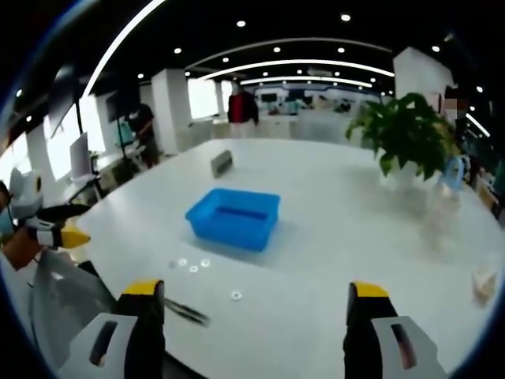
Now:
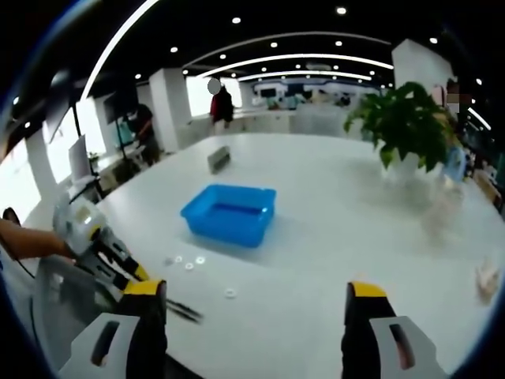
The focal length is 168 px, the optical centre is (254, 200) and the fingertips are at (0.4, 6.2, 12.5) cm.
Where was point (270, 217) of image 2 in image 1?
[274, 222]
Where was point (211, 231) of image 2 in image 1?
[215, 234]
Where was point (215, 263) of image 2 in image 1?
[220, 266]
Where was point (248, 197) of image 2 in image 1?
[253, 202]
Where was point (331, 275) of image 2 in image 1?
[332, 280]
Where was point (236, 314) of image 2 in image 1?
[242, 316]
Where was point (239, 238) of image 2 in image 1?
[244, 241]
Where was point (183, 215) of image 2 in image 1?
[187, 218]
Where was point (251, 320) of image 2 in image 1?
[256, 322]
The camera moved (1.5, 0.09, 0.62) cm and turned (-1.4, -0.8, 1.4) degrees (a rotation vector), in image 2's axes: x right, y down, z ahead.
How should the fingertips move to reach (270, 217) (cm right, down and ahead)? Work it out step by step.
Same point in image 1: (274, 222)
Lens distortion: small
With the camera's turn undone = (274, 222) rotated by (1.4, 0.8, -1.4) degrees = (277, 217)
Disparity in x = 277 - 270 = 7 px, too small to triangulate
Depth by eye ≈ 34.1 cm
Right of the camera = (x - centre x) × depth / focal length = (270 - 254) × 34.1 / 168 = 3.2 cm
Down from the camera = (y - centre y) × depth / focal length = (217 - 200) × 34.1 / 168 = 3.5 cm
Offset = (right, down, depth) - fingertips = (3.2, 3.5, 34.1) - (0.4, 6.2, 12.5) = (2.8, -2.7, 21.6) cm
Between the fingers? no
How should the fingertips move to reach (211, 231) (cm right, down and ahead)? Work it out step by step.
Same point in image 1: (215, 234)
Lens distortion: small
With the camera's turn undone = (215, 234) rotated by (1.4, 0.8, -1.4) degrees = (218, 231)
Disparity in x = 218 - 211 = 7 px, too small to triangulate
Depth by eye ≈ 31.2 cm
Right of the camera ≈ -8.4 cm
Down from the camera ≈ 5.9 cm
Offset = (right, down, depth) - fingertips = (-8.4, 5.9, 31.2) - (0.4, 6.2, 12.5) = (-8.8, -0.3, 18.7) cm
Between the fingers? no
